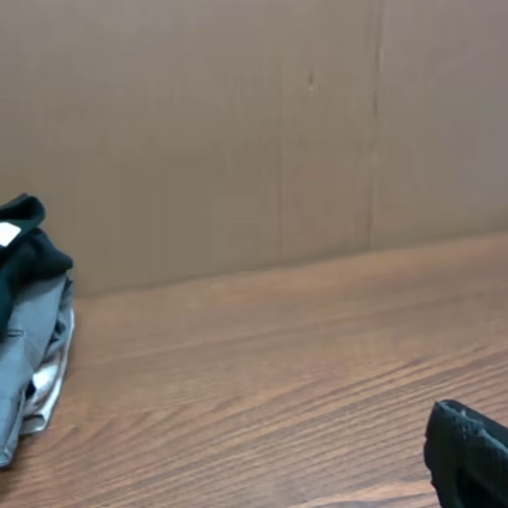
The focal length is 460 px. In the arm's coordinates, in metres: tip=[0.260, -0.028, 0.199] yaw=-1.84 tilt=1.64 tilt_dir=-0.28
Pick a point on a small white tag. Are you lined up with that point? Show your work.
Small white tag: pixel (2, 232)
Going straight down, the gripper lands: below the picture
Error right in the picture ≈ -0.178 m
Error up in the picture ≈ 0.286 m
Picture right, in the arm's axes = (cos(yaw), sin(yaw)) = (cos(-1.84), sin(-1.84)) = (-0.266, -0.964)
Picture up, in the arm's axes = (-sin(yaw), cos(yaw)) = (0.964, -0.266)
Move = error right · picture right + error up · picture up = -0.178 · (-0.266, -0.964) + 0.286 · (0.964, -0.266) = (0.323, 0.096) m
New position = tip + move = (0.260, -0.028) + (0.323, 0.096) = (0.583, 0.068) m
Distance to move = √(0.323² + 0.096²) = 0.337 m
Lined up (within 0.02 m)? 0.337 ≥ 0.02, so no
